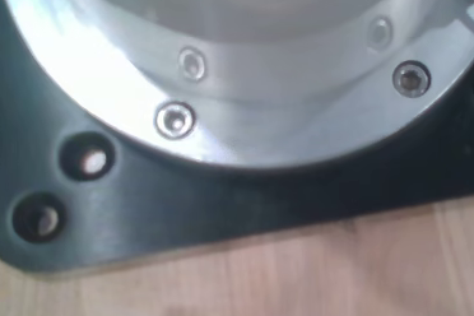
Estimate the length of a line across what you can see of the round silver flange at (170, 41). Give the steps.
Actual span ≈ 10.1 cm
Endpoints: (14, 21), (460, 78)
Span in the image = √((460 − 14)² + (78 − 21)²) = 450 px
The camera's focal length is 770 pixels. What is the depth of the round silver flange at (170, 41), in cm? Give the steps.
Depth = focal length × actual span / span in the image = 770 × 10.1 / 450 = 17.3 cm
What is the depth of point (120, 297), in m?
0.180
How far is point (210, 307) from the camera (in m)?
0.180
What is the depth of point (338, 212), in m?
0.181
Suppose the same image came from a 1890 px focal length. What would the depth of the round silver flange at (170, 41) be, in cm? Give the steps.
Depth = focal length × actual span / span in the image = 1890 × 10.1 / 450 = 42.4 cm
